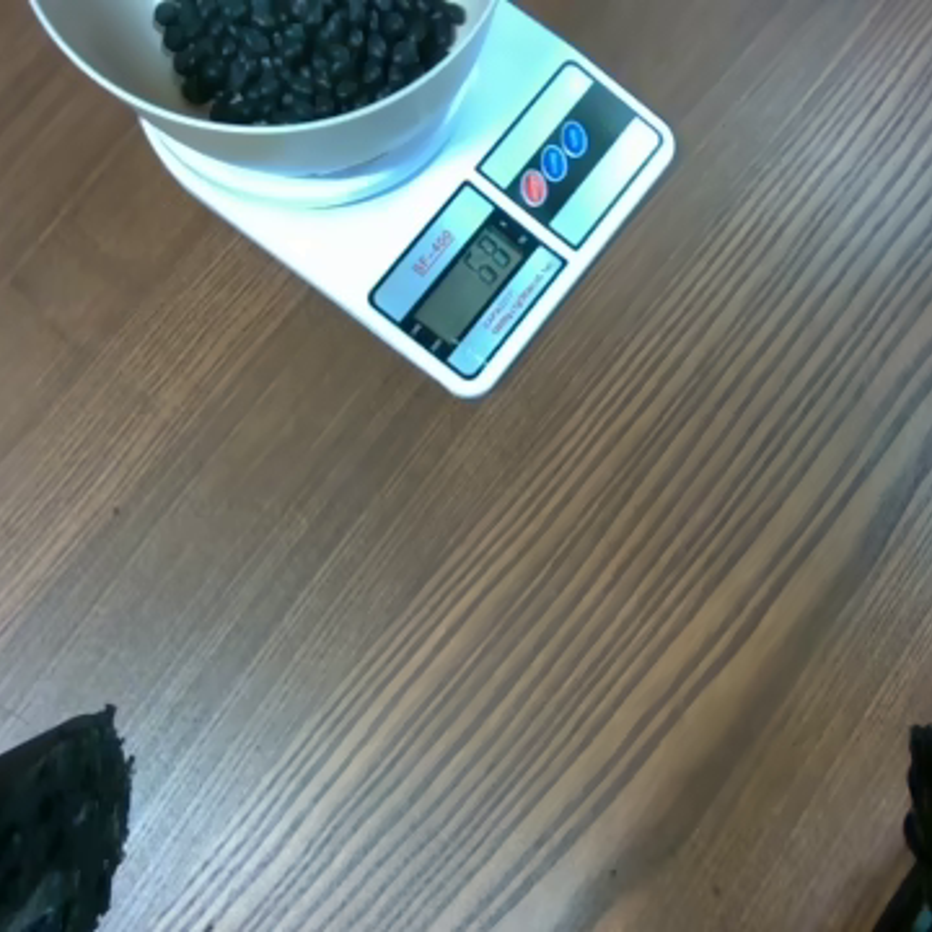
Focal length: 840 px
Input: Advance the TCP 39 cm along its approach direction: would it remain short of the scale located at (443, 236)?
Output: nope
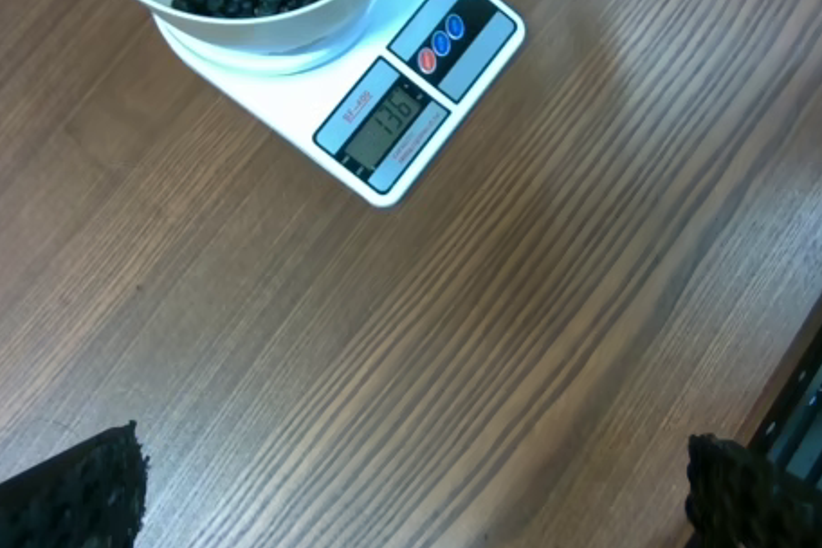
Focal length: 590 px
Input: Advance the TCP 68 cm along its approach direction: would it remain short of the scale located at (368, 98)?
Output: nope
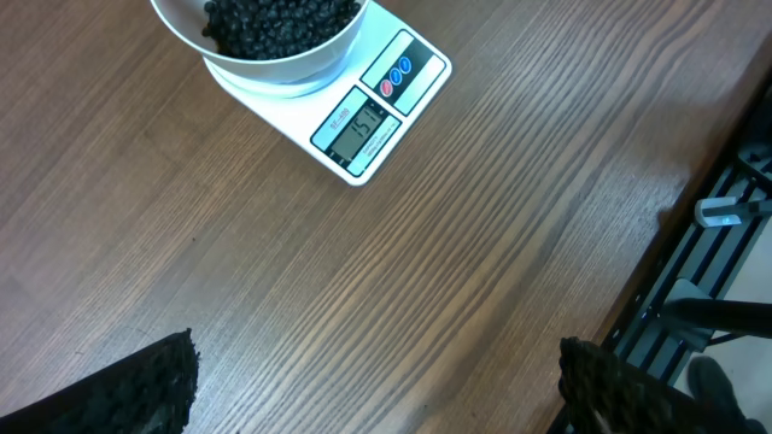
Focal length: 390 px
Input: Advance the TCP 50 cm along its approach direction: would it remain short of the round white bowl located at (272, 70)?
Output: nope
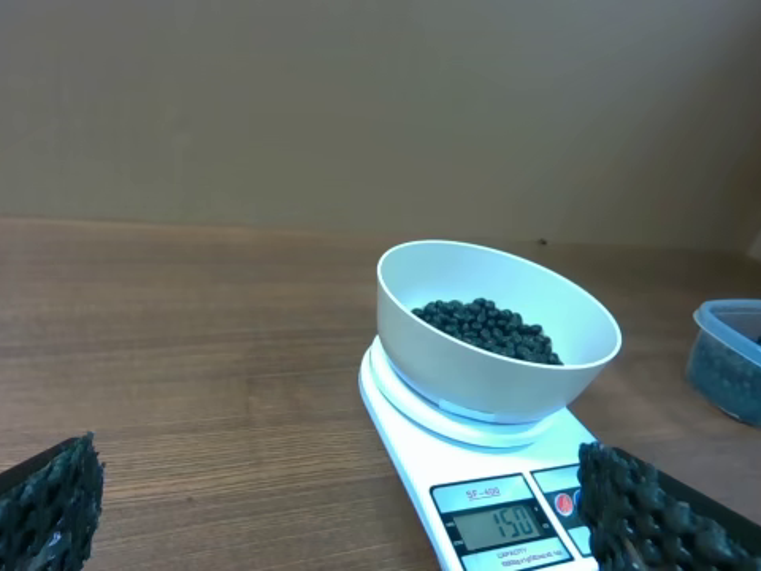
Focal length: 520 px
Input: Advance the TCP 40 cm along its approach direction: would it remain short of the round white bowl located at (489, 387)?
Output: nope
